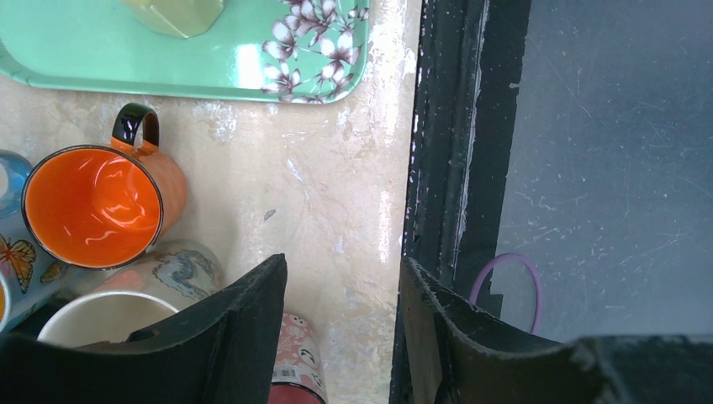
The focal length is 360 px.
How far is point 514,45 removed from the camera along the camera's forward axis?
36.7 centimetres

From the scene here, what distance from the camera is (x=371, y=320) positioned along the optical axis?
40.5cm

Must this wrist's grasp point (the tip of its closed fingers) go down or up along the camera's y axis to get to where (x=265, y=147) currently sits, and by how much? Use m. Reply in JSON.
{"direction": "up", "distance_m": 0.079}

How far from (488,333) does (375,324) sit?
35.1 cm

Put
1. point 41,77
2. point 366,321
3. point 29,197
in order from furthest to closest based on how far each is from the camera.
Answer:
point 366,321, point 41,77, point 29,197

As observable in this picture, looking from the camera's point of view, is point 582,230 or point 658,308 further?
point 658,308

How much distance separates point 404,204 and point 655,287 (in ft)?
1.204

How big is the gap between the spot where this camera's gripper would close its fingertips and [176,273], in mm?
173

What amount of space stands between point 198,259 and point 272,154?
117 millimetres

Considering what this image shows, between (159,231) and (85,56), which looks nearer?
(159,231)

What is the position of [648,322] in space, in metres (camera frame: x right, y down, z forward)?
(0.384, 0.157, 0.479)

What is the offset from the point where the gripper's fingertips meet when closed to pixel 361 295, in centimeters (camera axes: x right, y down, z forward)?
(0.7, 7.5, 24.8)

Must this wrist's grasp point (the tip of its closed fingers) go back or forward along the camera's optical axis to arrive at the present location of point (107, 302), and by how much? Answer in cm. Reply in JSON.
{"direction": "forward", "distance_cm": 9.8}

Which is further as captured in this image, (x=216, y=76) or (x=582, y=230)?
(x=582, y=230)

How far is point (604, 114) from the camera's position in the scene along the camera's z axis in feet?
1.328

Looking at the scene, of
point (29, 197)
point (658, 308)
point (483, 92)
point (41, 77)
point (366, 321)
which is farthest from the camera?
point (658, 308)

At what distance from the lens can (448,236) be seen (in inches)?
15.68

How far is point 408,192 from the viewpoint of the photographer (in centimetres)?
38.1

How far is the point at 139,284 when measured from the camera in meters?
0.227

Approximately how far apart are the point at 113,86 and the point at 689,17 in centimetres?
59.6

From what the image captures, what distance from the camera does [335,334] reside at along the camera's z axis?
39.9 cm

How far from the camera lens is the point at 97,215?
304mm

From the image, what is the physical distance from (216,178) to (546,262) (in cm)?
37.9

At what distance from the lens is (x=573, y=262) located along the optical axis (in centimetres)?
43.6

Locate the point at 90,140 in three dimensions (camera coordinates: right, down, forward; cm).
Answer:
(-23.9, -5.7, 31.4)

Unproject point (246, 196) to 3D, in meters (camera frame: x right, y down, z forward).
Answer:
(-0.112, -0.008, 0.351)

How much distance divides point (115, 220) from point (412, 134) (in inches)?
11.34
